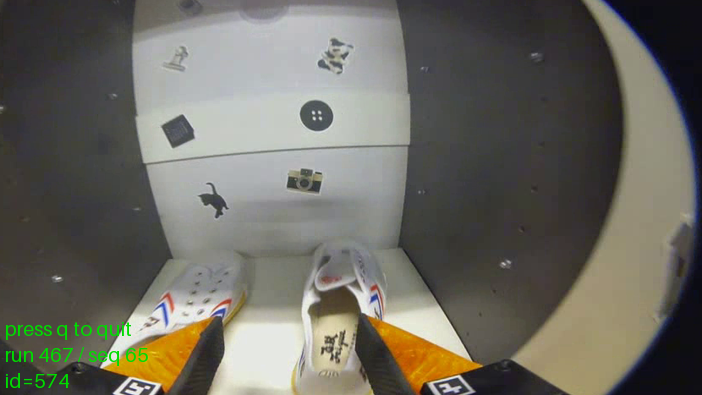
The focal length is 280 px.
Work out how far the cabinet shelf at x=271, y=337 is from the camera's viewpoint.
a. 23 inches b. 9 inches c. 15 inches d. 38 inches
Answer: b.
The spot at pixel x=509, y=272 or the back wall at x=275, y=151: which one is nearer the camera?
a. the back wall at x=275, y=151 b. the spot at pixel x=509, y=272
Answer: b.
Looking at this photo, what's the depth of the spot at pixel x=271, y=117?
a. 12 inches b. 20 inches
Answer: a.
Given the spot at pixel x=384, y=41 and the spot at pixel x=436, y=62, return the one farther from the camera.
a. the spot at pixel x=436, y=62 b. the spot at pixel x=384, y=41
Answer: b.
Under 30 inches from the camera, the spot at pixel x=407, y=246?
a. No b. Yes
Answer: b.
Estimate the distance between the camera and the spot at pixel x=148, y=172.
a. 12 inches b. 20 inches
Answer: a.
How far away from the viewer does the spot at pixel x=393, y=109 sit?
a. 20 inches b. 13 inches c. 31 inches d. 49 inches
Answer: b.
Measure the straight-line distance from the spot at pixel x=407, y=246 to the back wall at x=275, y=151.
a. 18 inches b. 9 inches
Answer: b.
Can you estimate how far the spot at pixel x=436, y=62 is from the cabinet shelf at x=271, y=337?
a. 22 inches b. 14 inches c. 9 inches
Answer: b.
